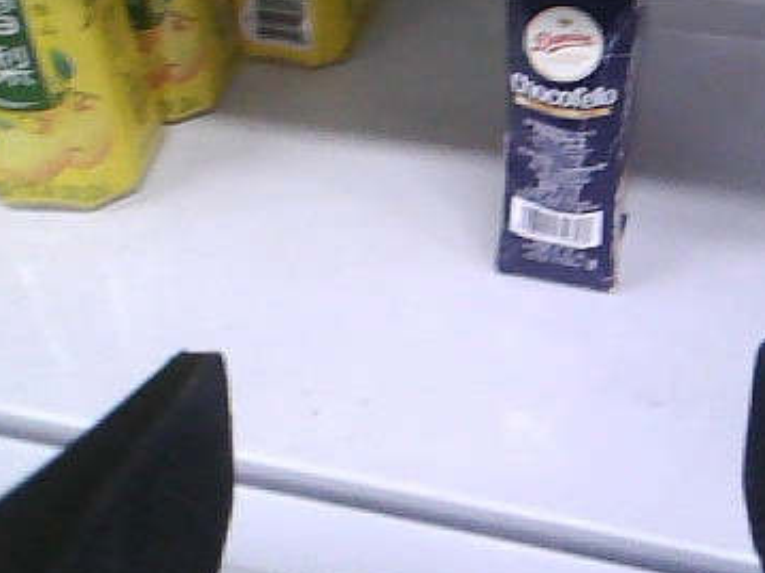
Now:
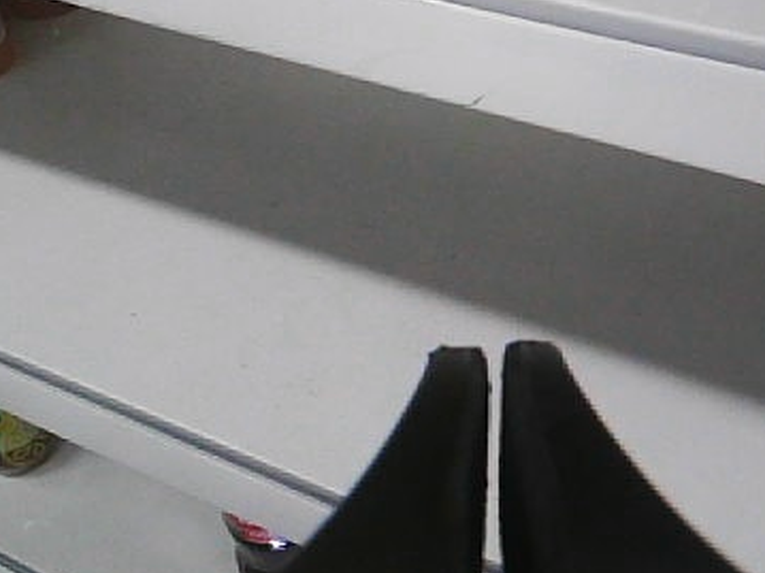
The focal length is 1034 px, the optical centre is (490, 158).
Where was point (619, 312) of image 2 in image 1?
hidden
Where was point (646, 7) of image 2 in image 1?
[589, 515]
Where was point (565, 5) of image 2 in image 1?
[513, 518]
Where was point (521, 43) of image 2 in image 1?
[473, 558]
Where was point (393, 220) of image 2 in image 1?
hidden
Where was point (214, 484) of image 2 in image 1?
out of view
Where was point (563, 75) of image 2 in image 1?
out of view
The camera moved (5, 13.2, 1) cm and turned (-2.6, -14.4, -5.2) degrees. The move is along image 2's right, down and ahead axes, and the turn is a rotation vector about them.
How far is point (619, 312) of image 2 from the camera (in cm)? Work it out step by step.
Same point in image 1: hidden, so can't triangulate
Estimated depth ≈ 59.8 cm
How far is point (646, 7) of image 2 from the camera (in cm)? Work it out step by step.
Same point in image 1: (589, 515)
Lens distortion: small
Corrected for the turn = (589, 515) rotated by (2.6, 14.4, 5.2) degrees = (827, 501)
Disparity in y = 501 - 7 = 494 px
Pixels from centre = 501 - 158 = 343 px
Depth = (focal length · move down - pixels from centre · move ahead) / disparity = (1034 · 13.2 - 343 · 1) / 494 = (13648.8 - 343) / 494 = 13305.8 / 494 = 26.9 cm
